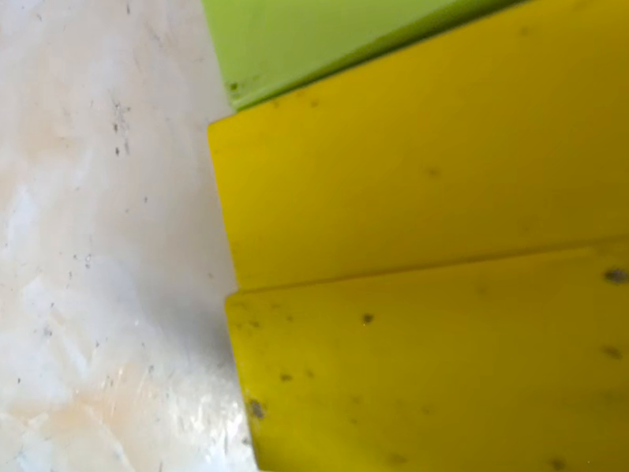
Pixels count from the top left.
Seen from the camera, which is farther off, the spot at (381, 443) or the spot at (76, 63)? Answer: The farther one is the spot at (76, 63).
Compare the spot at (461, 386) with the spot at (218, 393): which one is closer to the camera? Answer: The spot at (461, 386), it seems.
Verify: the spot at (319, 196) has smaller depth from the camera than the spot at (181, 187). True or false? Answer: True.
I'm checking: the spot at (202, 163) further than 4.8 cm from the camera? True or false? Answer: True.
